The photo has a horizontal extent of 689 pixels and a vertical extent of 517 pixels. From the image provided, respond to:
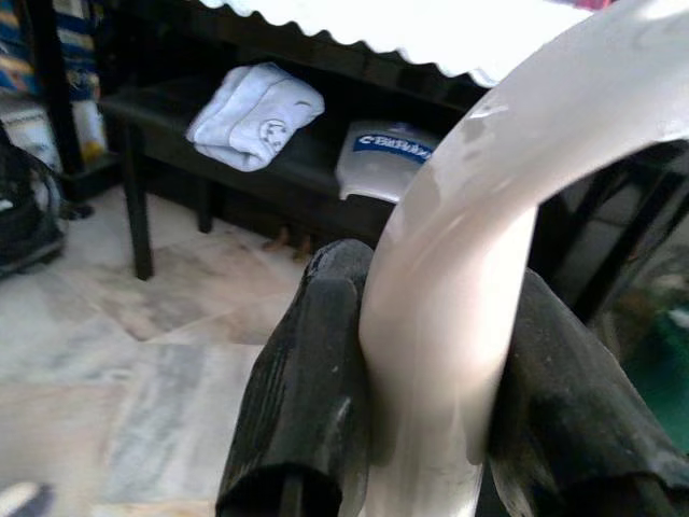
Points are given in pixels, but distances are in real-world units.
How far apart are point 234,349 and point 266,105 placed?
0.514 m

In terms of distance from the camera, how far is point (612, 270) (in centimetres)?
84.2

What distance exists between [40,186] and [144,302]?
328 mm

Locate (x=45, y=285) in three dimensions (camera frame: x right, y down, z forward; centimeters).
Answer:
(-67.8, 7.8, 98.6)

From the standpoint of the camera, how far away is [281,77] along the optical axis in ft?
2.549

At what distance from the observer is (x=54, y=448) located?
0.755 m

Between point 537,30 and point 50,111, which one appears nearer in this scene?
point 537,30

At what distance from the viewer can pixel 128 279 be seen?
41.25 inches

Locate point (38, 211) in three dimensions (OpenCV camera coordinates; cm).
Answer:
(-66.3, -8.6, 94.1)

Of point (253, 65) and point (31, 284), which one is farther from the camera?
point (31, 284)

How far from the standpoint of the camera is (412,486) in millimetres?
71

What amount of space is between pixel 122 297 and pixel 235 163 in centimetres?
50.7

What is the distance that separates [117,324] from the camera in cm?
94.0

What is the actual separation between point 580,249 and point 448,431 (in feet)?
3.424

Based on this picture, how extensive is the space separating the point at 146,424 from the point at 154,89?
25.22 inches

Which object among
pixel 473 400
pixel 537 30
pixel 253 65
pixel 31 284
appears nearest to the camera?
pixel 473 400

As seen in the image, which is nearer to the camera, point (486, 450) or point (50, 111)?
point (486, 450)

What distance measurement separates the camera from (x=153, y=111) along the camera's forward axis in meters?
0.799

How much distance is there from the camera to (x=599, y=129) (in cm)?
6.0

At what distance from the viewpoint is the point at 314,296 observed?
6.6 cm

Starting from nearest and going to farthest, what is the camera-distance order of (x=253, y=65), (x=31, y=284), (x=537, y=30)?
(x=537, y=30) → (x=253, y=65) → (x=31, y=284)

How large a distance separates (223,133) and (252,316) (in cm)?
47.4

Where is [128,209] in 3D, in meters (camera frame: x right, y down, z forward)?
(-0.470, -0.092, 0.945)
